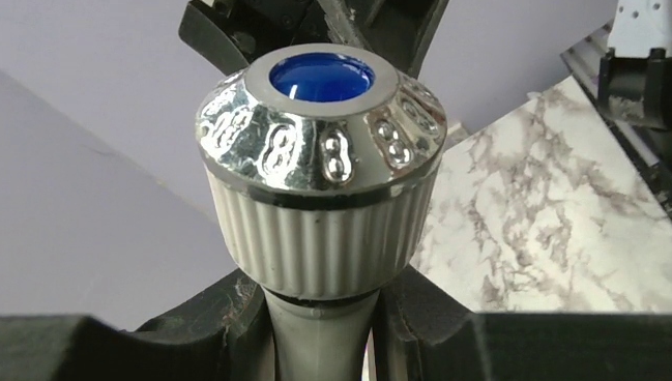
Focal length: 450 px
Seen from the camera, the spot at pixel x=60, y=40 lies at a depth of seven hundred sixty-seven millimetres.
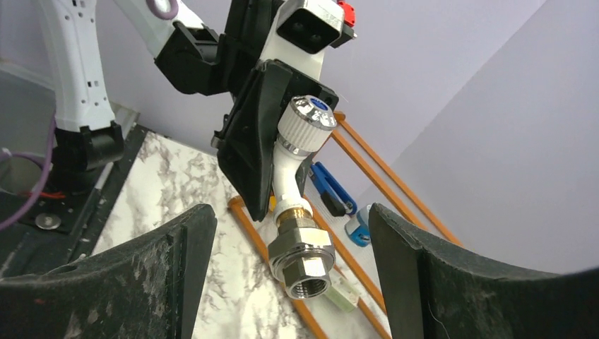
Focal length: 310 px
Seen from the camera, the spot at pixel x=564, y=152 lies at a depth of six hundred twenty-nine millimetres.
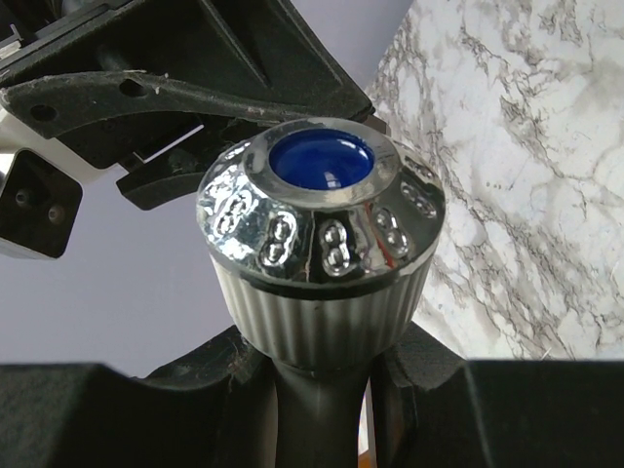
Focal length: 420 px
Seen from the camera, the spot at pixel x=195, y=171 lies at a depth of two hundred three millimetres.
